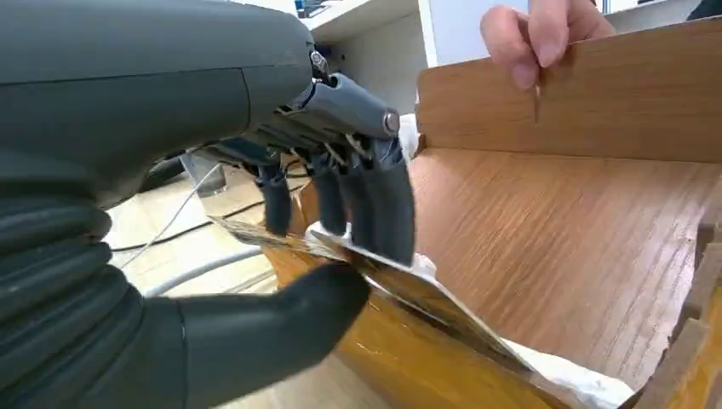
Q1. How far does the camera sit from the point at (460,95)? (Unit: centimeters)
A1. 29.6 cm.

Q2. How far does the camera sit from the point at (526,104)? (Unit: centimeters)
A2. 25.9 cm.

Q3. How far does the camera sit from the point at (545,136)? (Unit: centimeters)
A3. 26.0 cm.

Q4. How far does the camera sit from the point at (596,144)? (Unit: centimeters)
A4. 23.6 cm.

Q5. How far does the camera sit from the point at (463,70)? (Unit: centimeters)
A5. 28.2 cm.

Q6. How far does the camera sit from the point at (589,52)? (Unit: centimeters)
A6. 21.3 cm.

